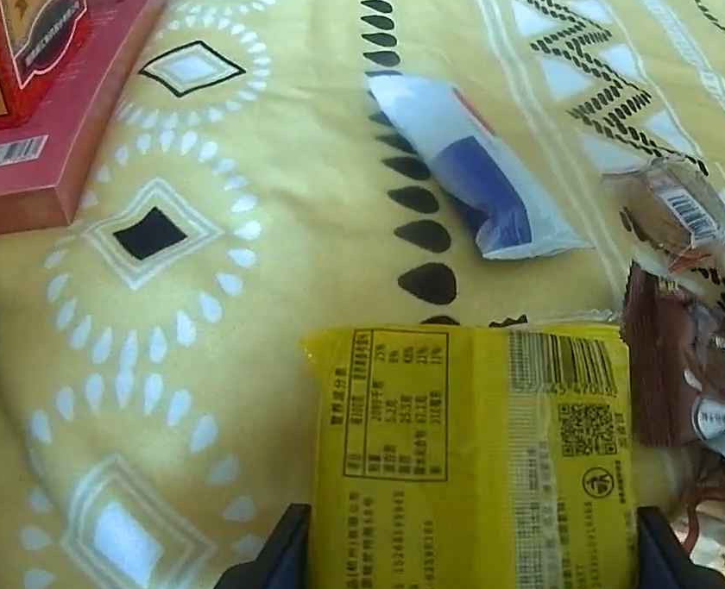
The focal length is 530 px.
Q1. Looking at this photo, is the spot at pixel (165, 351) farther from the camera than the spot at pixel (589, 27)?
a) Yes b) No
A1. b)

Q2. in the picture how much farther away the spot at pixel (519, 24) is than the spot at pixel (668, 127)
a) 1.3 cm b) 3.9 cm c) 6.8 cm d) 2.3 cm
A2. b)

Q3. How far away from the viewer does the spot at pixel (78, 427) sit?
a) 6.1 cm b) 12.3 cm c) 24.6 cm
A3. b)

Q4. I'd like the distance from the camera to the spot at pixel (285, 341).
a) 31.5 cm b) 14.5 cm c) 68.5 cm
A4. b)

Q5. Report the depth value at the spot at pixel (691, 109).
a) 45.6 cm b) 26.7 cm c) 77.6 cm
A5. b)

